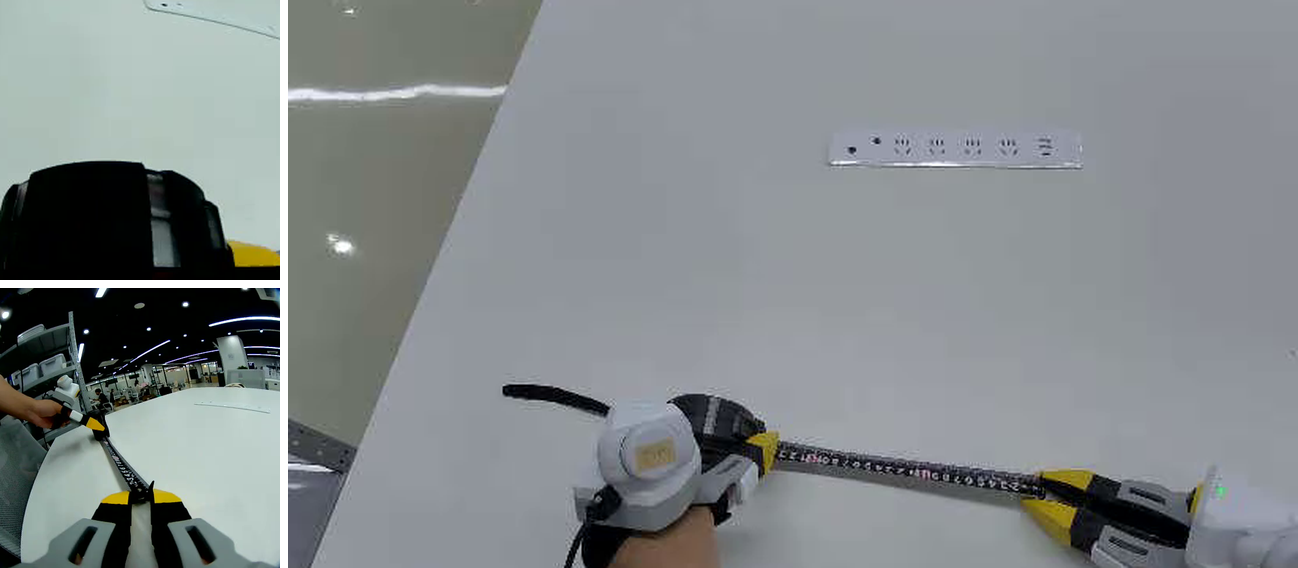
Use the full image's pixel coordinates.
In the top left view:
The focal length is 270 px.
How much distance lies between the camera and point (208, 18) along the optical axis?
400 mm

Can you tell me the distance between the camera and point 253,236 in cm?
16.7

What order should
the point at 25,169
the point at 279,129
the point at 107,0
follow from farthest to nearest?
the point at 107,0, the point at 279,129, the point at 25,169

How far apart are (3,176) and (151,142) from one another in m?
0.11

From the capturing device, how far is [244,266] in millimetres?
85

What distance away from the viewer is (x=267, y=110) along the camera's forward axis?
0.27 meters

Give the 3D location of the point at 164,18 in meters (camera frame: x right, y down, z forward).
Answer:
(0.037, -0.173, 0.363)

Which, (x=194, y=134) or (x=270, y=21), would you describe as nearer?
(x=194, y=134)

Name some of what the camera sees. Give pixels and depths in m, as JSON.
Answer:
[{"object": "black tape measure case", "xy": [105, 239], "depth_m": 0.071}]

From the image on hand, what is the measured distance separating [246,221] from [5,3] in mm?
380

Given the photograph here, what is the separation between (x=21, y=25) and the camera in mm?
275

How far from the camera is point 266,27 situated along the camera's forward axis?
0.46 m

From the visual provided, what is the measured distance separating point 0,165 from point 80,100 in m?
0.09

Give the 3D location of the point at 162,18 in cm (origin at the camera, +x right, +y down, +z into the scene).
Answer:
(3.3, -17.1, 35.8)

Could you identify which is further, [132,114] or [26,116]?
[132,114]

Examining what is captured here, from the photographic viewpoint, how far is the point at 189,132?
0.22 meters

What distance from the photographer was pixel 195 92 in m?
0.26

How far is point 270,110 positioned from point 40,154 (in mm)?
232
